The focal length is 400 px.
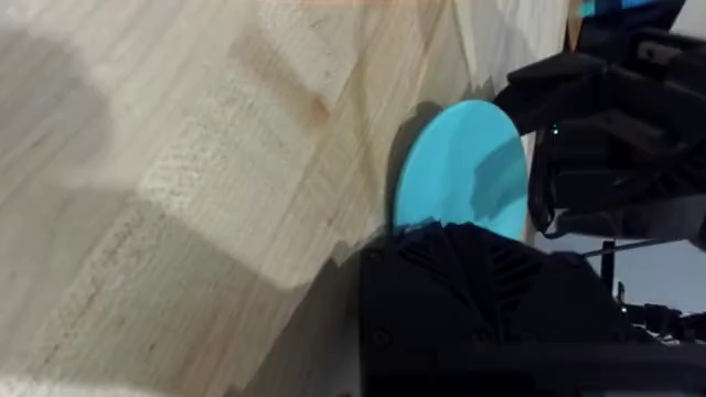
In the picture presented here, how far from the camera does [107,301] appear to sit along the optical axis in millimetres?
92

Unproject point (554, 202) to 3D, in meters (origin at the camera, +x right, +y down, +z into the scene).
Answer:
(0.232, 0.000, 0.456)

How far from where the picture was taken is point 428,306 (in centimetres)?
13.8

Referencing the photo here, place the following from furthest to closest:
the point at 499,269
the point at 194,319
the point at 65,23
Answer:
the point at 499,269 → the point at 194,319 → the point at 65,23

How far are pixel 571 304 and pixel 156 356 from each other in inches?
5.22

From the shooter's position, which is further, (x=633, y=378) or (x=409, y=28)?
(x=409, y=28)

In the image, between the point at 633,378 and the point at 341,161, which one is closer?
the point at 633,378

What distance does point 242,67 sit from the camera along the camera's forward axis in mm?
123

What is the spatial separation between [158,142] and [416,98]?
5.88 inches

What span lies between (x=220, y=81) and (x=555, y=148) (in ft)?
1.408

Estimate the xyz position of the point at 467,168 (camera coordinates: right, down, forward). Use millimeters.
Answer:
(60, -18, 204)

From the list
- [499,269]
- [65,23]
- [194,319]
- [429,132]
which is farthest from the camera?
[429,132]

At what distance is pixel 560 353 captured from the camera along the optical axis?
10.6 cm

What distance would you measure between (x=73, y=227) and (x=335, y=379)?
0.113 m

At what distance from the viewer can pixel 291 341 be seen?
14.1cm

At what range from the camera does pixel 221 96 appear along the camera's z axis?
0.117 meters

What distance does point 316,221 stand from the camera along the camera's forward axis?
15.1 centimetres

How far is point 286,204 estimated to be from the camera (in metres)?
0.138

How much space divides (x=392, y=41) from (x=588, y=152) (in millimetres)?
329

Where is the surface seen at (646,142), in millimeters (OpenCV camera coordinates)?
(186, -37, 251)

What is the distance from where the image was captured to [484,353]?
106mm

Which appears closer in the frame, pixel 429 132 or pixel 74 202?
pixel 74 202

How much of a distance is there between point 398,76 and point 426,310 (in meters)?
0.119
